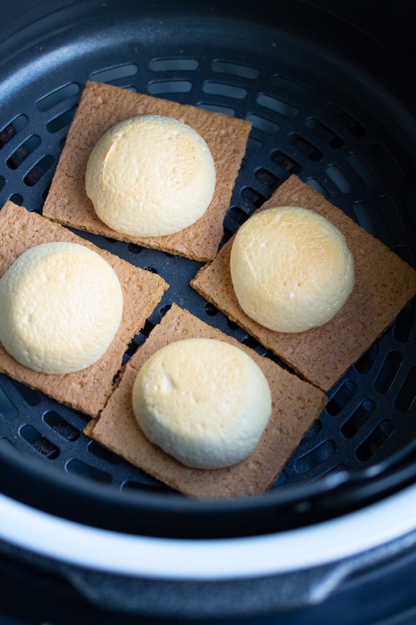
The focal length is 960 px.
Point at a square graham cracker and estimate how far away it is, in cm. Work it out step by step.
Location: (211, 481)
Edge pixels: (104, 409), (306, 431)
Span in pixels = √((306 - 104)² + (431 - 409)²) = 203 px
True span ≈ 7.4 cm
Depth = focal length × true span / span in pixels = 960 × 7.4 / 203 = 35.0 cm
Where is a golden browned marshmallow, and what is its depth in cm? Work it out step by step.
Location: (202, 402)
Edge pixels: (137, 374), (263, 429)
Span in pixels = √((263 - 137)² + (429 - 374)²) = 137 px
True span ≈ 4.8 cm
Depth = focal length × true span / span in pixels = 960 × 4.8 / 137 = 33.6 cm
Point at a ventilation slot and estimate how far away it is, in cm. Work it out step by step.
Location: (174, 64)
Edge pixels: (150, 65), (199, 64)
Span in pixels = √((199 - 150)² + (65 - 64)²) = 49 px
True span ≈ 2.2 cm
Depth = focal length × true span / span in pixels = 960 × 2.2 / 49 = 43.1 cm
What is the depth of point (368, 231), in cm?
38.8
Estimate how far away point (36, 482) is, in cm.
27.4
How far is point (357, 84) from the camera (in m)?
0.398
